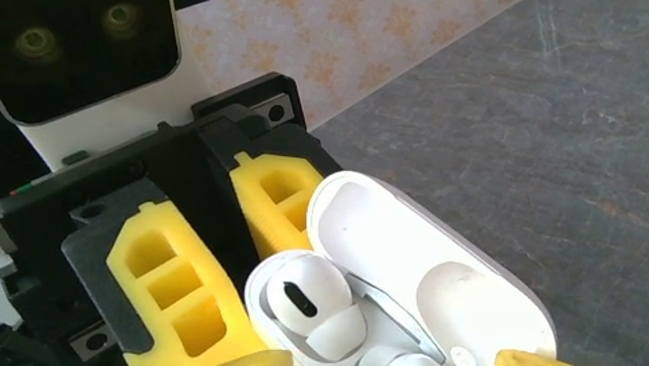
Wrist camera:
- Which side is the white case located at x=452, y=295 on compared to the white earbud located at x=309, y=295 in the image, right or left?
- Right
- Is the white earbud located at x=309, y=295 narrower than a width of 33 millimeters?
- Yes
